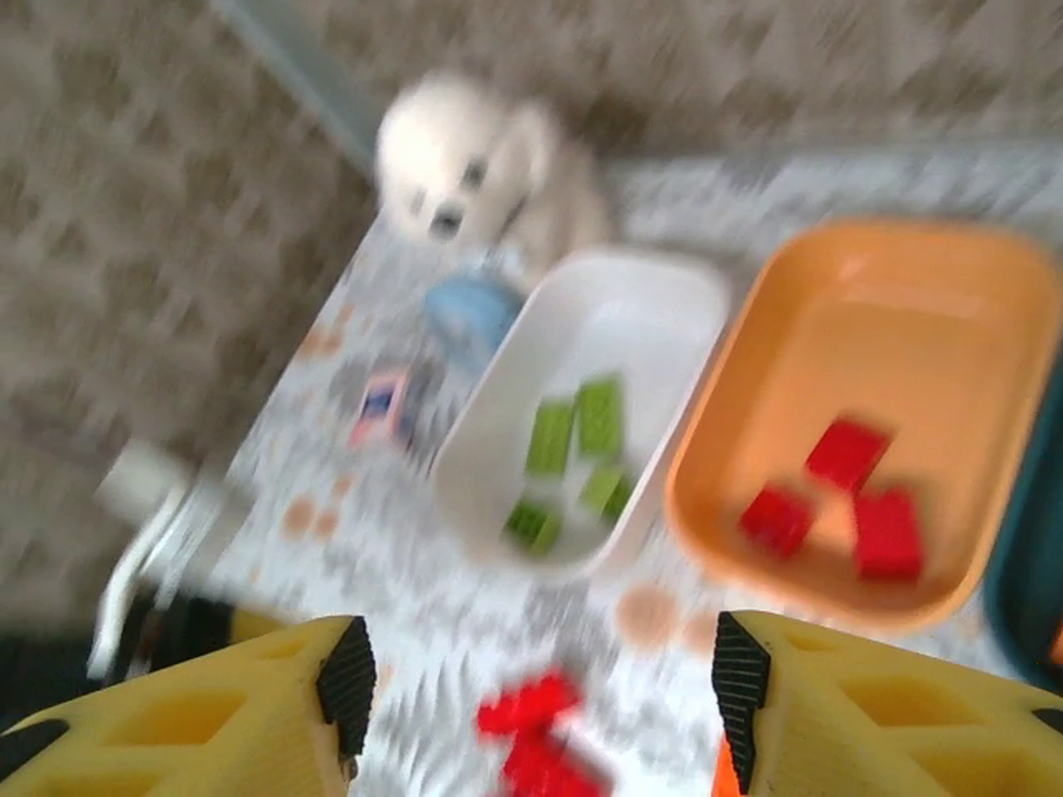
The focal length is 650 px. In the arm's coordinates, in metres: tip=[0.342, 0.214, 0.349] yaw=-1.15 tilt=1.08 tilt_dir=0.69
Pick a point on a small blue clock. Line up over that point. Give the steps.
Small blue clock: at (474, 317)
Where the gripper would land: (823, 767)
Offset right in the image: about -0.172 m
Offset up in the image: about 0.313 m
Image right, in the arm's axes = (cos(yaw), sin(yaw)) = (cos(-1.15), sin(-1.15)) = (0.408, -0.913)
Image up, in the arm's axes = (-sin(yaw), cos(yaw)) = (0.913, 0.408)
Move = offset right * image right + offset up * image up = -0.172 * (0.408, -0.913) + 0.313 * (0.913, 0.408) = (0.216, 0.285) m
Target = tip + move = (0.342, 0.214) + (0.216, 0.285) = (0.558, 0.499) m
Length of the move = sqrt(0.216^2 + 0.285^2) = 0.358 m
Lined up before moving (within 0.02 m)? 0.358 >= 0.02, so no
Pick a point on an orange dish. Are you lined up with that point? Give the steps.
Orange dish: at (748, 432)
Where the gripper would land: (823, 767)
Offset right in the image: about 0.001 m
Offset up in the image: about 0.200 m
Image right, in the arm's axes = (cos(yaw), sin(yaw)) = (cos(-1.15), sin(-1.15)) = (0.408, -0.913)
Image up, in the arm's axes = (-sin(yaw), cos(yaw)) = (0.913, 0.408)
Move = offset right * image right + offset up * image up = 0.001 * (0.408, -0.913) + 0.200 * (0.913, 0.408) = (0.183, 0.081) m
Target = tip + move = (0.342, 0.214) + (0.183, 0.081) = (0.525, 0.295) m
Length of the move = sqrt(0.183^2 + 0.081^2) = 0.200 m
Lined up (within 0.02 m)? 0.200 >= 0.02, so no
